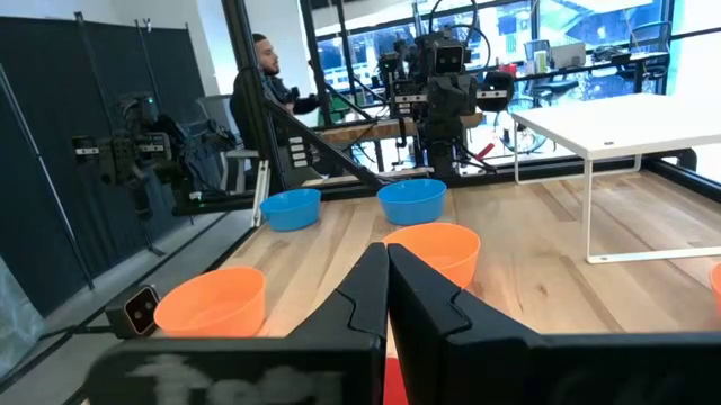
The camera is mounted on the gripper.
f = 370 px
end effector lateral offset to the orange bowl at <214, 305> = left by 18.9 centimeters
forward end effector travel left to the orange bowl at <214, 305> = 28.0 centimeters
gripper-frame up/down to the orange bowl at <214, 305> = down by 22.5 centimeters
